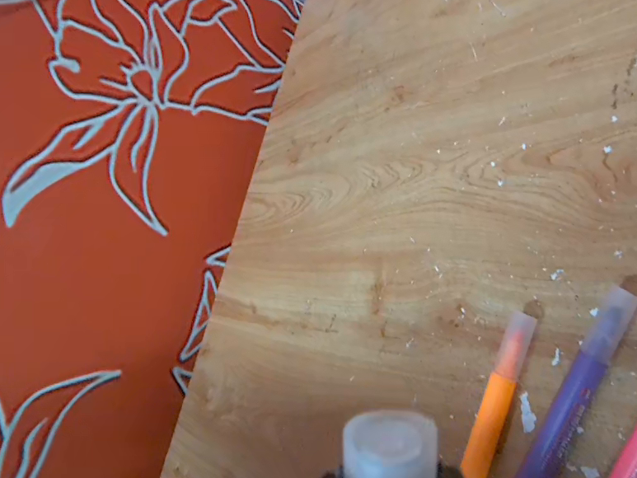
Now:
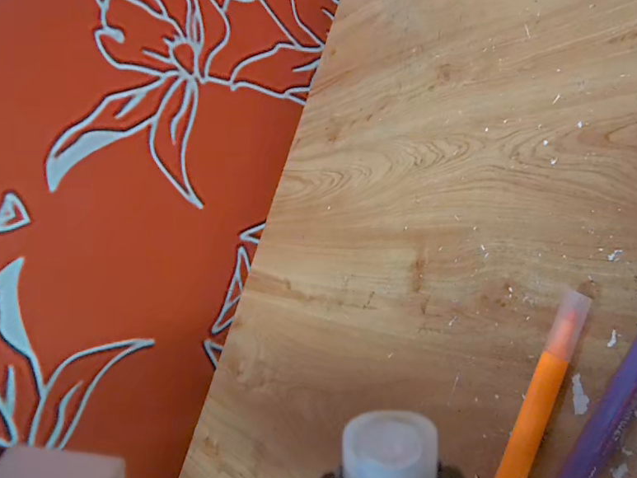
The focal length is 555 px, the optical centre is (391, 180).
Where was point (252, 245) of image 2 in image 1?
[218, 268]
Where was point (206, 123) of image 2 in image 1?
[167, 149]
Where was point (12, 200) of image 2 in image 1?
out of view
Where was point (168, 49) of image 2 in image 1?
[126, 77]
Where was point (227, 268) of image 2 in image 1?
[194, 294]
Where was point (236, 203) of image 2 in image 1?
[199, 229]
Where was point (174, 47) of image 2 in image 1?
[131, 74]
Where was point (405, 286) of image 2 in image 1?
[365, 309]
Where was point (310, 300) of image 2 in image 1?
[275, 324]
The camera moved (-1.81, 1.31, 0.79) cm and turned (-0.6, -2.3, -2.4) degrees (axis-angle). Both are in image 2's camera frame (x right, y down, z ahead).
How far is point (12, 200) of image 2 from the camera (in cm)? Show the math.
Match in image 1: out of view, so can't triangulate
Estimated depth ~ 58.9 cm
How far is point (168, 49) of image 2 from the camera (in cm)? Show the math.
Match in image 1: (126, 77)
Lens distortion: small, but non-square pixels can throw off triangulation
Estimated depth ~ 69.8 cm
